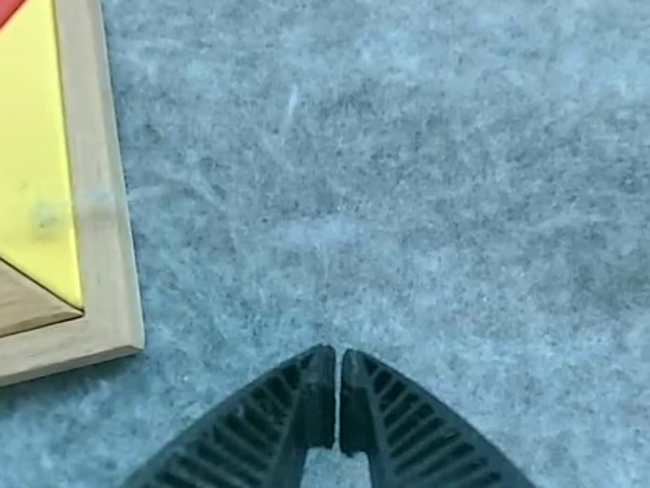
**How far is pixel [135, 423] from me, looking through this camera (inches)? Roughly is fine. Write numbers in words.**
six inches

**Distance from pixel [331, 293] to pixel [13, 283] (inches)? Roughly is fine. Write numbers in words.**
three inches

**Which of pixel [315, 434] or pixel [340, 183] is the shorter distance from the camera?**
pixel [315, 434]

